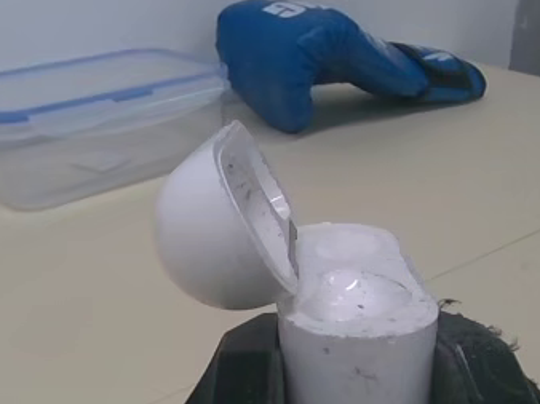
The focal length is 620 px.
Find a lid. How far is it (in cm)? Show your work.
Location: (224, 227)
Edges: (186, 160), (264, 303)
Apparent size = √((264 - 186)² + (303 - 160)²) = 163 px
Real size ≈ 2.0 cm
Distance = focal length × real size / apparent size = 620 × 2.0 / 163 = 7.6 cm
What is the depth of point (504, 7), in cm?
89.4
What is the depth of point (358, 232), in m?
0.103
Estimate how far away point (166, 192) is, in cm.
7.5
